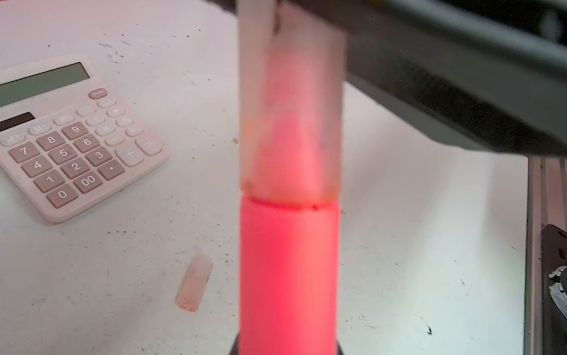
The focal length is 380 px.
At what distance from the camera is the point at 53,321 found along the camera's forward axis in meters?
0.253

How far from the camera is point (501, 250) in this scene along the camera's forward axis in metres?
0.411

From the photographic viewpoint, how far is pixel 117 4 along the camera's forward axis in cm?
56.5

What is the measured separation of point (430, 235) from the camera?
400 millimetres

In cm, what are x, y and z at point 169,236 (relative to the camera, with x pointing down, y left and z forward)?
(4.4, 9.3, 31.7)

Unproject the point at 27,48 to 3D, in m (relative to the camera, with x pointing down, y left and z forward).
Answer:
(-0.142, 0.299, 0.431)

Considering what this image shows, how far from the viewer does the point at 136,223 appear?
1.036 ft

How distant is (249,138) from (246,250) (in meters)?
0.015

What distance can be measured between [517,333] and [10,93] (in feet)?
1.592

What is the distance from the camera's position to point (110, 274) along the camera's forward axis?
283 mm

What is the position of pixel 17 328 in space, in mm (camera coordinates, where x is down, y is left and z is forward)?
(86, 166, 245)

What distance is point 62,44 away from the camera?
0.456 m

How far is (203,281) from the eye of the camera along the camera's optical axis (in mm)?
298

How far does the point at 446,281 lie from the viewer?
364mm

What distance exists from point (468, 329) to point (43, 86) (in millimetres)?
429

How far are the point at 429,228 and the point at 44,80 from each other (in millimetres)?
405
